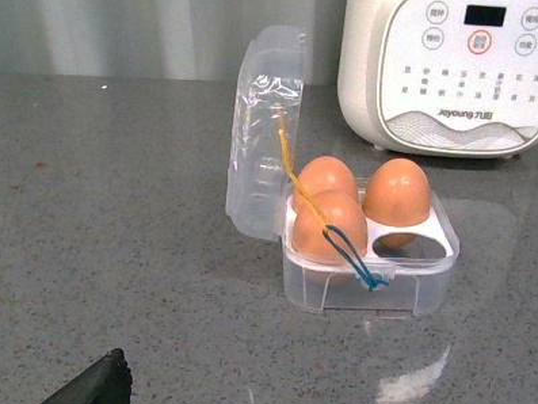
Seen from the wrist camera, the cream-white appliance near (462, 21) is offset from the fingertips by 11.7 cm right.
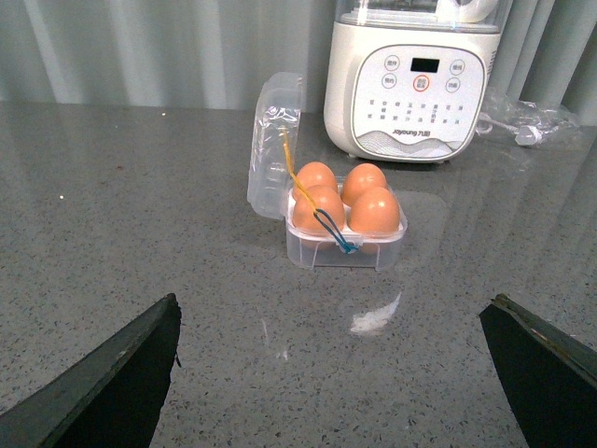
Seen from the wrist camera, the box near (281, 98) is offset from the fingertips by 2.0 cm left.
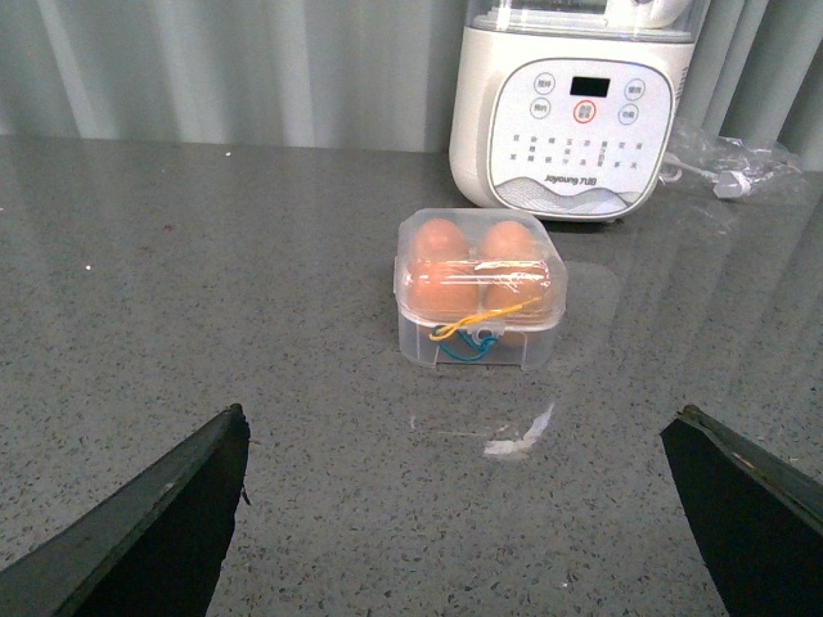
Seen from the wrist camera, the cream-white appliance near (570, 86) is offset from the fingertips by 12.1 cm right.
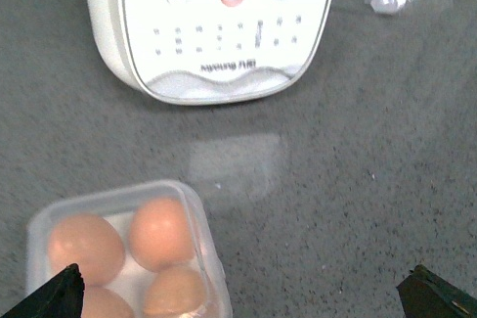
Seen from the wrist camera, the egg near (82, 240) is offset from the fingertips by 7.4 cm left.
